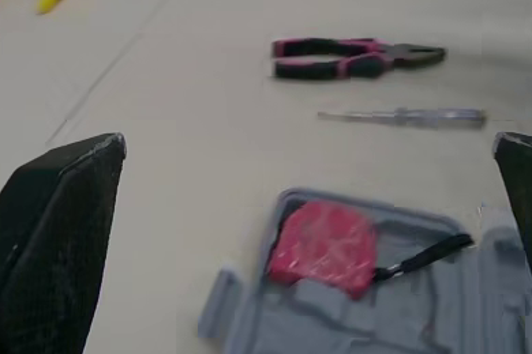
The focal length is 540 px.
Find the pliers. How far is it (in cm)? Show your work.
Pixel: (367, 57)
Edge pixels: (277, 59), (442, 59)
Span in pixels = 442 − 277 = 165 px
Physical span ≈ 15.0 cm
Depth = focal length × physical span ÷ span in pixels = 540 × 15.0 ÷ 165 = 49.1 cm
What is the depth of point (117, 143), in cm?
8.9
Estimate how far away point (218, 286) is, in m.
0.28
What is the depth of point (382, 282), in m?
0.31
